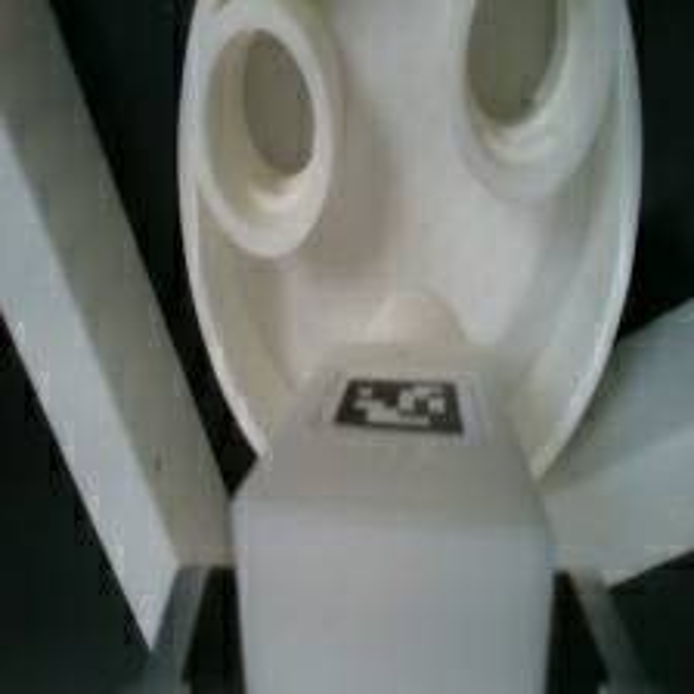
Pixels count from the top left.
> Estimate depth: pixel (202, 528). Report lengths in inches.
About 6.1 inches
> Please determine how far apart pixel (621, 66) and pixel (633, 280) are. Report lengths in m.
About 0.050 meters
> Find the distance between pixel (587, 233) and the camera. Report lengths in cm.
About 12.1 centimeters
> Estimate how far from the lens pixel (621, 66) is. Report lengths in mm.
About 98 millimeters
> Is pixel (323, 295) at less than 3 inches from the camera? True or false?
False
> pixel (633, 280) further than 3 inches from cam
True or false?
True
